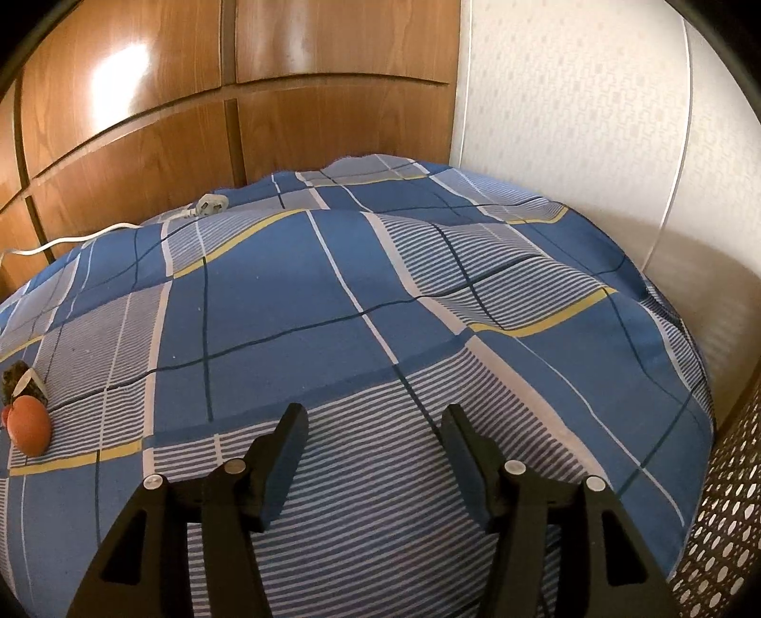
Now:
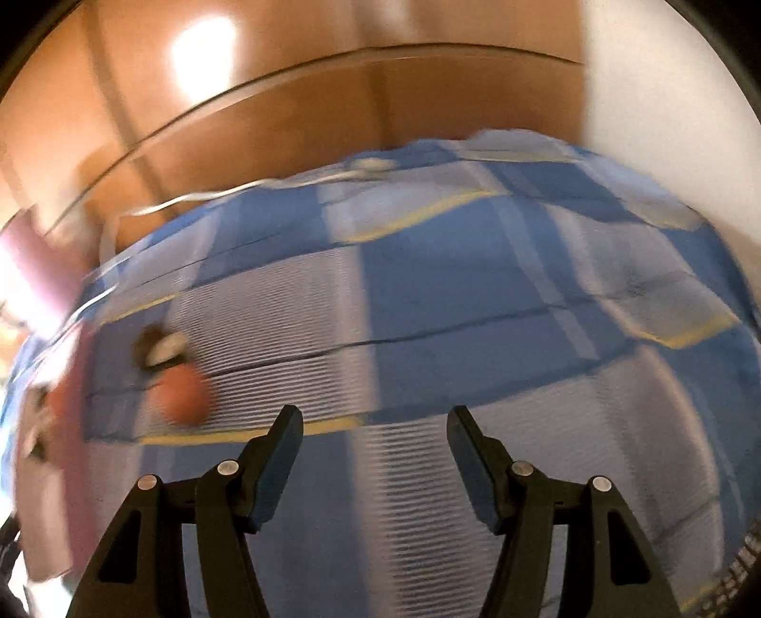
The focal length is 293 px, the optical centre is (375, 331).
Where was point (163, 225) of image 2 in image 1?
[43, 269]
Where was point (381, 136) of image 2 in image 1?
[236, 173]
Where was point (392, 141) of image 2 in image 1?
[245, 178]
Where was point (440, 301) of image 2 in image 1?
[237, 322]
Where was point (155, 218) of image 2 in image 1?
[38, 261]
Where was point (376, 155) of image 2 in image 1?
[228, 192]
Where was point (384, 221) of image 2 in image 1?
[204, 251]
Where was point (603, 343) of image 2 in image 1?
[426, 342]
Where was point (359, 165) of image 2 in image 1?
[199, 203]
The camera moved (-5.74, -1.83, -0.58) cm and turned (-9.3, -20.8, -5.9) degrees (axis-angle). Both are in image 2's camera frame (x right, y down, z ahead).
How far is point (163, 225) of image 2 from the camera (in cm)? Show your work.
Same point in image 1: (43, 269)
Lens distortion: too large to triangulate
Depth by eye: about 36.9 cm
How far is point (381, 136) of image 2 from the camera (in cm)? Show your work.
Same point in image 1: (236, 173)
Lens distortion: too large to triangulate
Depth by eye: about 35.6 cm
